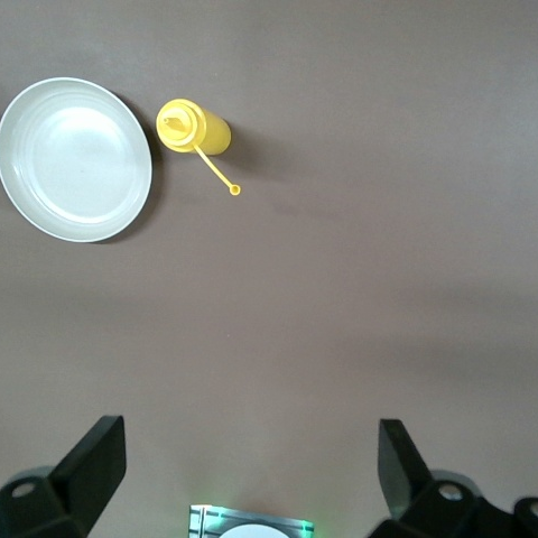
Does the yellow squeeze bottle sit on the left-hand side of the gripper in this picture? (yes/no)
Yes.
How much does the wrist need to advance for the fingertips to be even with the yellow squeeze bottle? (in millimetres)
The approach-axis offset between the TCP and the yellow squeeze bottle is 251 millimetres.
